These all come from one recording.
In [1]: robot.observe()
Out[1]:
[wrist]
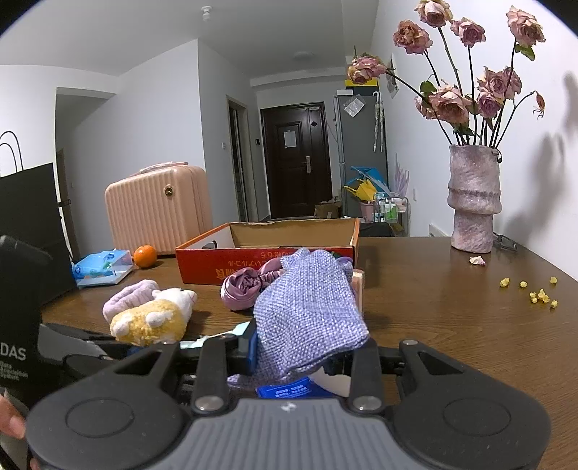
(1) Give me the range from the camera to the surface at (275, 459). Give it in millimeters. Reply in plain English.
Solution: The range from the camera to the surface at (275, 459) is 39 mm.
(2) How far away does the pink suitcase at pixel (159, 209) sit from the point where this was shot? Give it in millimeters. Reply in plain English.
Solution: The pink suitcase at pixel (159, 209) sits 636 mm from the camera.
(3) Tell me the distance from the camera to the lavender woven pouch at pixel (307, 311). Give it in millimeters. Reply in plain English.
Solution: The camera sees the lavender woven pouch at pixel (307, 311) at a depth of 109 mm.
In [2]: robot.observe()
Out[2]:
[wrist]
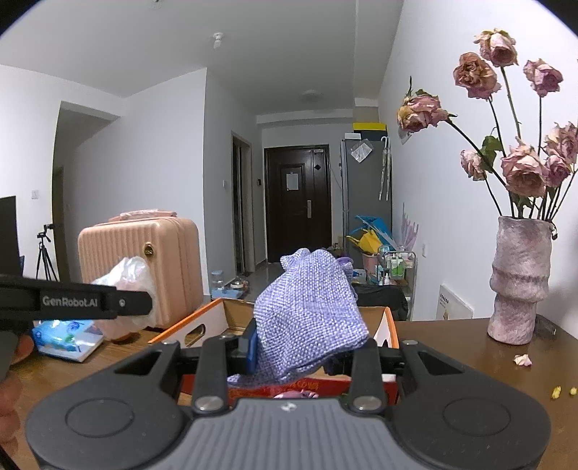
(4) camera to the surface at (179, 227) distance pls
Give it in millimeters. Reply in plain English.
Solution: The surface at (179, 227) has a depth from the camera of 524 mm.
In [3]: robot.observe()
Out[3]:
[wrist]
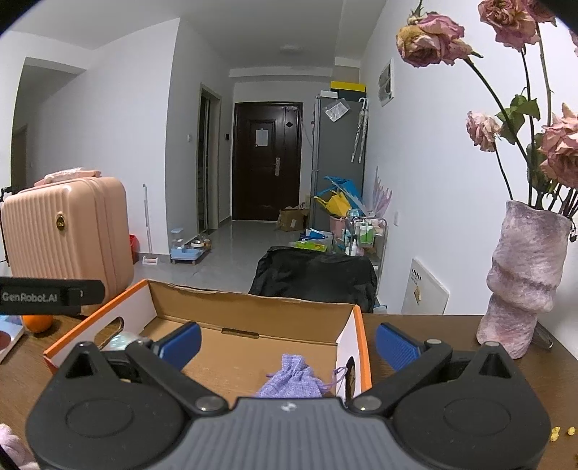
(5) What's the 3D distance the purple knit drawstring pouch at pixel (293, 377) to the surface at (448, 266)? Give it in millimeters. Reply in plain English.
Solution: The vector from the purple knit drawstring pouch at pixel (293, 377) to the surface at (448, 266) has a length of 940 mm.
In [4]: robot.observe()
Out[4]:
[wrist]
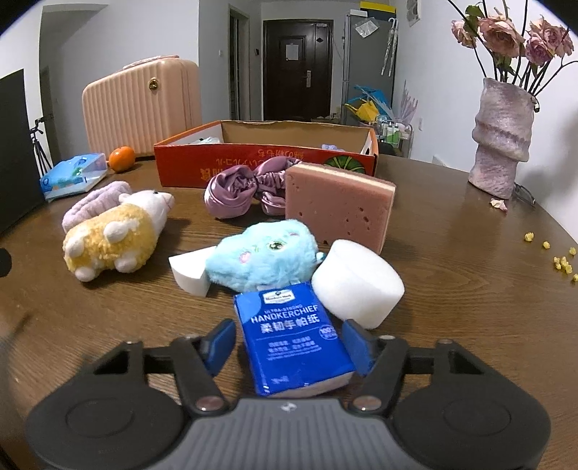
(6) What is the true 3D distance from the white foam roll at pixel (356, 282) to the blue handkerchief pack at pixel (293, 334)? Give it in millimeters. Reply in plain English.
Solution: Measured point to point, the white foam roll at pixel (356, 282) and the blue handkerchief pack at pixel (293, 334) are 45 mm apart.
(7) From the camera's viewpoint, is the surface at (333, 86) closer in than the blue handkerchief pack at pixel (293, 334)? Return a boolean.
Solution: false
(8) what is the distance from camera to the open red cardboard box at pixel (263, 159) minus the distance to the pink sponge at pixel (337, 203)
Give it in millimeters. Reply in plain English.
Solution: The distance from the camera to the open red cardboard box at pixel (263, 159) minus the distance to the pink sponge at pixel (337, 203) comes out to 94 mm.
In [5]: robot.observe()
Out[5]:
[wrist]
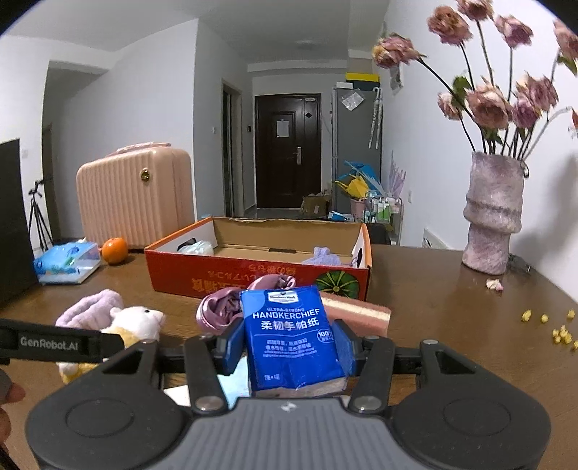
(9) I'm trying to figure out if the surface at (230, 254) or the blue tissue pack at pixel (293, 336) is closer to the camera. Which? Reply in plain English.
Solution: Weighing the surface at (230, 254) against the blue tissue pack at pixel (293, 336) for camera distance, the nearer is the blue tissue pack at pixel (293, 336).
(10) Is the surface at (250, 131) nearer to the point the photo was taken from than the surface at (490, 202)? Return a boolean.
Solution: false
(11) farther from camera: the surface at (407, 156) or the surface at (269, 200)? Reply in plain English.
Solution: Of the surface at (407, 156) and the surface at (269, 200), the camera is farther from the surface at (269, 200).
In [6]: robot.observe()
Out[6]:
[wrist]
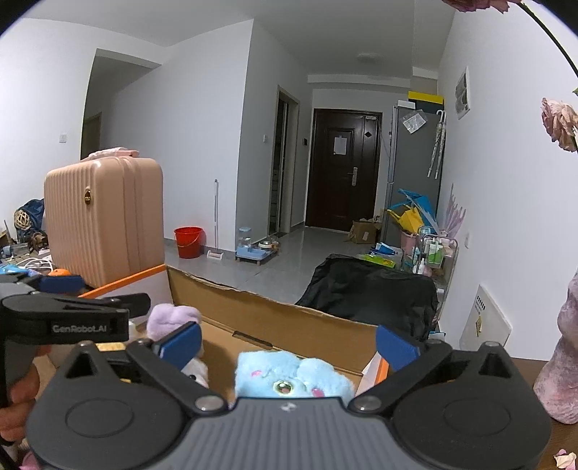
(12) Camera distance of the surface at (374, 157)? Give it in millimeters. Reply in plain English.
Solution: Looking through the camera, the surface at (374, 157) is about 4091 mm away.
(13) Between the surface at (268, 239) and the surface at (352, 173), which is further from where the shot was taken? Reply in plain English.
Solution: In this photo, of the surface at (352, 173) and the surface at (268, 239), the more distant one is the surface at (352, 173).
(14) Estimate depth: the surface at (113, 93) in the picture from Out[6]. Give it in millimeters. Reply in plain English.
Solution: Seen from the camera, the surface at (113, 93) in the picture from Out[6] lies at a depth of 2874 mm.
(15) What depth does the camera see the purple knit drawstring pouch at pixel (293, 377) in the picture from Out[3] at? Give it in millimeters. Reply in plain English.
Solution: The camera sees the purple knit drawstring pouch at pixel (293, 377) in the picture from Out[3] at a depth of 257 mm.
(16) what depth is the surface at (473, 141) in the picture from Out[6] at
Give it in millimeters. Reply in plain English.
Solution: Relative to the camera, the surface at (473, 141) in the picture from Out[6] sits at a depth of 1305 mm.
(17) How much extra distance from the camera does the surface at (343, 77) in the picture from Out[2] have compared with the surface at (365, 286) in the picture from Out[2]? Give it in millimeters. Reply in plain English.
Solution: The range offset of the surface at (343, 77) in the picture from Out[2] beyond the surface at (365, 286) in the picture from Out[2] is 1603 mm.
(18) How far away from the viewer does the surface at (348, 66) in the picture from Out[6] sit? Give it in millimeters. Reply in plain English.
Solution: From the lens, the surface at (348, 66) in the picture from Out[6] is about 3214 mm away.
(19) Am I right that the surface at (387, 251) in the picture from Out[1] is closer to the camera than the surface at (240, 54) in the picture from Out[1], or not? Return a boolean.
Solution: true
